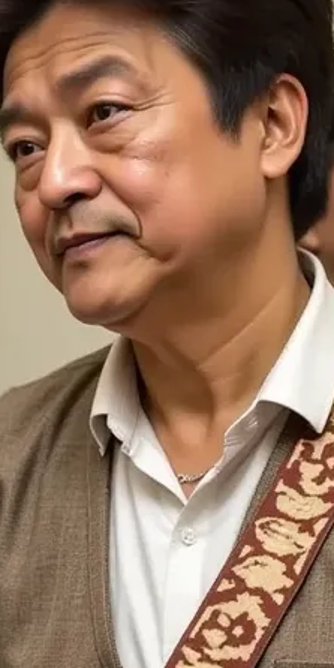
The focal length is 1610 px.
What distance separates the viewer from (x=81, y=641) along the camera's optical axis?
4.59ft

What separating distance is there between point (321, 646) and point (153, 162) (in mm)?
435

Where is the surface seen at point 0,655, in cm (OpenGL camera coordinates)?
(-16, -30, -148)

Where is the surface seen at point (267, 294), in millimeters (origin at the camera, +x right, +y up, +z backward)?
(92, 36, -1481)

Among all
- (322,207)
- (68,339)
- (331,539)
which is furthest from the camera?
(68,339)

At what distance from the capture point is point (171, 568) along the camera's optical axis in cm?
140

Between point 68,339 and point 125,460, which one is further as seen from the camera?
point 68,339

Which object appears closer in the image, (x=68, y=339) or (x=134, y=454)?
(x=134, y=454)

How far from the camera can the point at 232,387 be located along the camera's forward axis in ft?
4.86

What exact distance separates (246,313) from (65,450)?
0.75 feet

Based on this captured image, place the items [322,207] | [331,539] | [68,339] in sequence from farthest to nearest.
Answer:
1. [68,339]
2. [322,207]
3. [331,539]

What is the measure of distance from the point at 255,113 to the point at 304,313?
0.19 m

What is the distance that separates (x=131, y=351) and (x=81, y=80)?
0.94 ft

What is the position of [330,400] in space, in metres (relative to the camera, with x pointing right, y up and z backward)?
(0.14, -0.06, -1.39)

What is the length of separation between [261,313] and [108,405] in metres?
0.17

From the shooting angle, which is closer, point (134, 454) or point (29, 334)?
point (134, 454)

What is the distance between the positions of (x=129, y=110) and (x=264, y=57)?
0.15 metres

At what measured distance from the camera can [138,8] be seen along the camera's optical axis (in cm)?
144

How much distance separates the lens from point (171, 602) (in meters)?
1.38

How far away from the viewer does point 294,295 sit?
1507mm

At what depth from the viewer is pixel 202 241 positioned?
1404mm

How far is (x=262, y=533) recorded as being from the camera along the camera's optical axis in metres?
1.34

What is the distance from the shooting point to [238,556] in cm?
134
